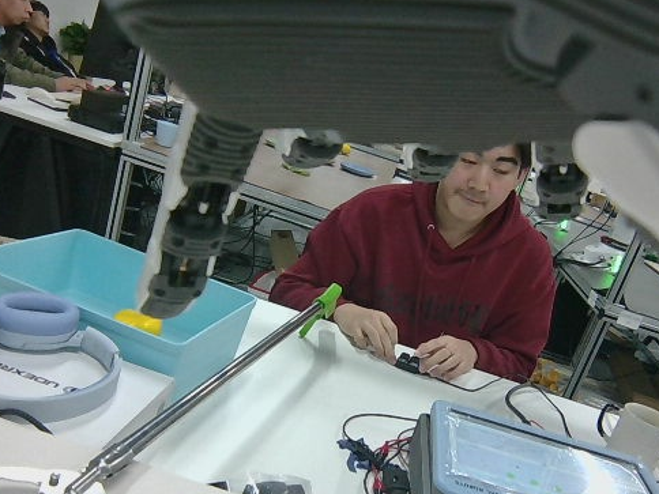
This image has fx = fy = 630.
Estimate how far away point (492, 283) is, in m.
1.35
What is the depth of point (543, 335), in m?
1.43
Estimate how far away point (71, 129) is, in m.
2.25
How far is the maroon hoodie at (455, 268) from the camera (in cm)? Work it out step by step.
Physical size ≈ 54.9 cm
Endpoints: (319, 225), (552, 300)
Size in pixels = √((552 − 319)² + (300 − 225)²) = 245 px
Depth = focal length × physical size / size in pixels = 630 × 54.9 / 245 = 141.2 cm
